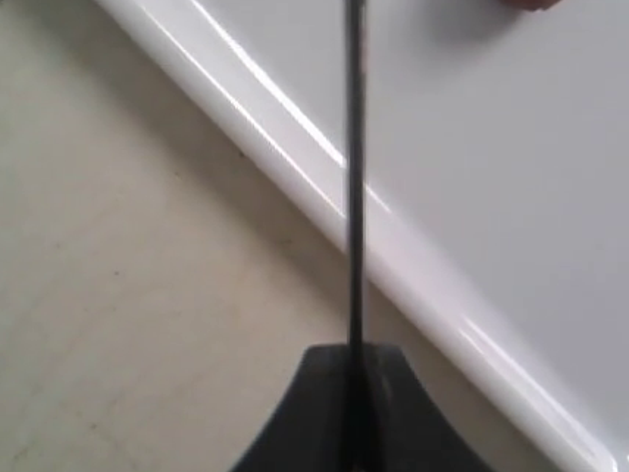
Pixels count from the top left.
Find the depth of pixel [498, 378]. 194 mm
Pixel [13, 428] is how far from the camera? 179 mm
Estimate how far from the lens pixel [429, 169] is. 188 mm
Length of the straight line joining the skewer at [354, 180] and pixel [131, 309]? 64 mm
